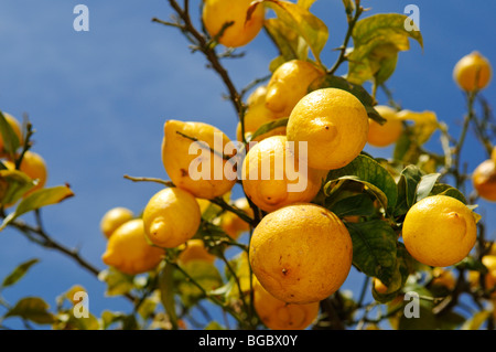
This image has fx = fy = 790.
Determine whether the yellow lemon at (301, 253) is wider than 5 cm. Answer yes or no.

yes

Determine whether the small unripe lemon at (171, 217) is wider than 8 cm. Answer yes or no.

no

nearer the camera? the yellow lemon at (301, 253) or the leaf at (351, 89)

yellow lemon

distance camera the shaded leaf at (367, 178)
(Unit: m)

0.606

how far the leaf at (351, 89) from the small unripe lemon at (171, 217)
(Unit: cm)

18.9

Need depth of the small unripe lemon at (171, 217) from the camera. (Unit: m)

0.626

